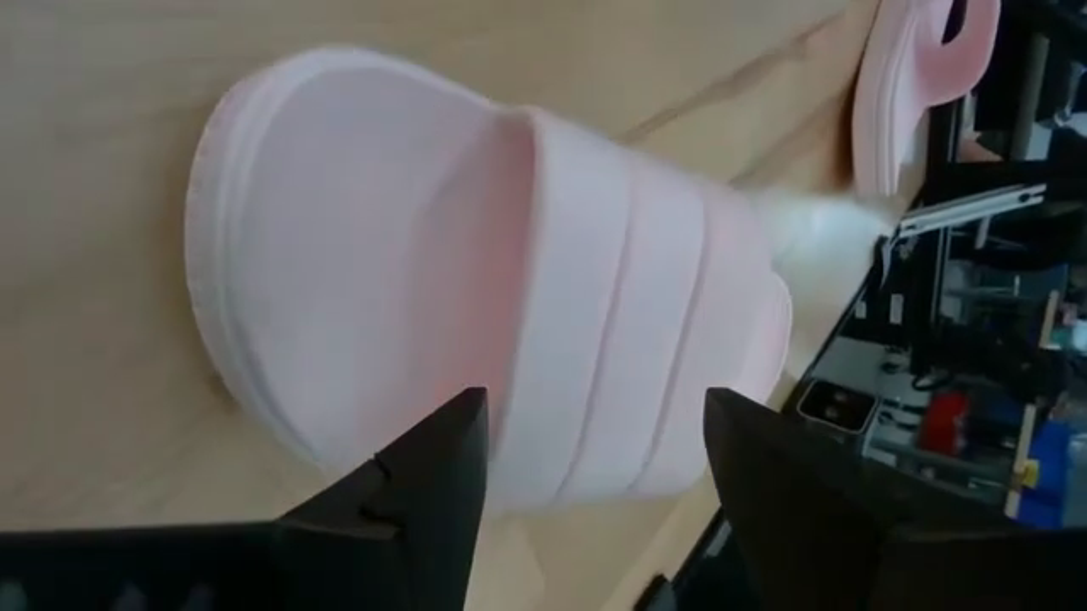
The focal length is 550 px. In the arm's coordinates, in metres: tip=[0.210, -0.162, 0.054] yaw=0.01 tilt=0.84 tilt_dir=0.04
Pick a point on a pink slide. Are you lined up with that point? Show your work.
Pink slide: at (439, 246)
Going straight down, the gripper lands at: (549, 387)
Gap right in the image: about -0.004 m
Gap up in the image: about 0.027 m
Image right, in the arm's axes = (cos(yaw), sin(yaw)) = (cos(0.01), sin(0.01)) = (1.000, 0.010)
Image up, in the arm's axes = (-sin(yaw), cos(yaw)) = (-0.010, 1.000)
Move = gap right * image right + gap up * image up = -0.004 * (1.000, 0.010) + 0.027 * (-0.010, 1.000) = (-0.004, 0.027) m
New position = tip + move = (0.210, -0.162) + (-0.004, 0.027) = (0.206, -0.135) m
Distance to move = sqrt((-0.004)^2 + 0.027^2) = 0.027 m
Lined up (within 0.02 m)? 0.027 >= 0.02, so no
